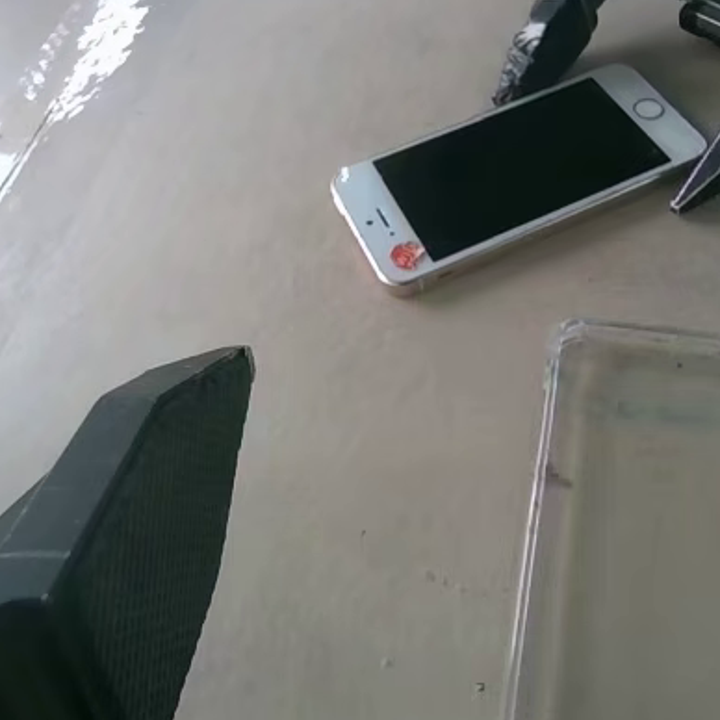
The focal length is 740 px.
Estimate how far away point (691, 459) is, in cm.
19.4
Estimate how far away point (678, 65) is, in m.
0.283
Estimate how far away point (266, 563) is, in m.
0.188
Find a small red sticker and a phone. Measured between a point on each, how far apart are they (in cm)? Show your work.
Small red sticker: pixel (407, 253), depth: about 23.5 cm
Phone: pixel (438, 205), depth: about 24.4 cm
Difference across the image: about 2.0 cm
Depth difference = 24.4 - 23.5 = 0.9 cm
Total distance = sqrt(difference across the image^2 + depth difference^2) = sqrt(2.0^2 + 0.9^2) = 2.2 cm
